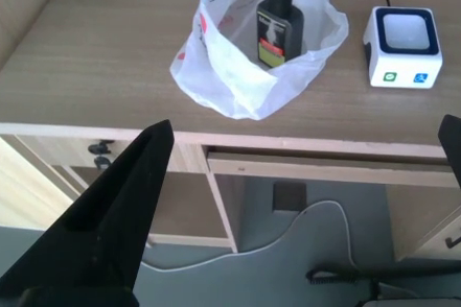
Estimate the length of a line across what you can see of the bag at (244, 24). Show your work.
Real size: about 17.2 cm
Edges: (198, 6), (328, 57)
Size in pixels = sqrt((328 - 198)^2 + (57 - 6)^2) = 140 px
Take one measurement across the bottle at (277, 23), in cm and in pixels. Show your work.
Real size: about 6.2 cm
Edges: (257, 23), (303, 23)
Size in pixels = 303 - 257 = 46 px
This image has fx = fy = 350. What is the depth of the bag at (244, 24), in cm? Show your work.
Depth = focal length * real size / size in pixels = 350 * 17.2 / 140 = 43.0 cm
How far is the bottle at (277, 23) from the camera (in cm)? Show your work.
Depth = focal length * real size / size in pixels = 350 * 6.2 / 46 = 47.2 cm
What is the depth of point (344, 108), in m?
0.49
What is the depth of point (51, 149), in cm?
55.0
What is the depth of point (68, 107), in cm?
48.5
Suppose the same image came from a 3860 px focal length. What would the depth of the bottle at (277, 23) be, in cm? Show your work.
Depth = focal length * real size / size in pixels = 3860 * 6.2 / 46 = 520.3 cm
